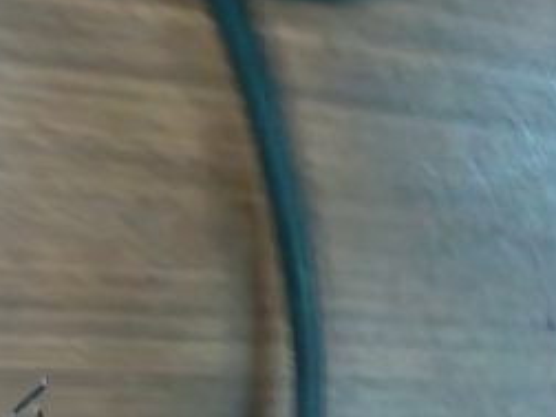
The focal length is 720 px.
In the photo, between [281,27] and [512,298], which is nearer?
[281,27]

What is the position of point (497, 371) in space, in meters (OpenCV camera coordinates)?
(0.046, 0.034, 0.148)

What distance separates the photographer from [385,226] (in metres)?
0.13

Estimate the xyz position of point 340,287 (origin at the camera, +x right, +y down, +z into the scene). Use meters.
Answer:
(0.011, 0.015, 0.131)

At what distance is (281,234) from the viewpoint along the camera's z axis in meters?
0.12

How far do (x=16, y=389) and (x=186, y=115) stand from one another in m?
0.06

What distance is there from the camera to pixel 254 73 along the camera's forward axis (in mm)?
113

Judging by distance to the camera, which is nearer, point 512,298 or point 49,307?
point 49,307

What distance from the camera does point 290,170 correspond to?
4.74 inches

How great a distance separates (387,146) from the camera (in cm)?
12.5

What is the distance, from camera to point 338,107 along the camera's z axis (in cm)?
12.0

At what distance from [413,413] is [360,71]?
7.1 cm

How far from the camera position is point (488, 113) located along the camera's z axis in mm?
128

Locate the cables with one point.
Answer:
[298, 345]

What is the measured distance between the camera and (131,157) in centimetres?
11.4

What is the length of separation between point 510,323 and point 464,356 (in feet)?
0.04

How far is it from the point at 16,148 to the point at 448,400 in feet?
0.32
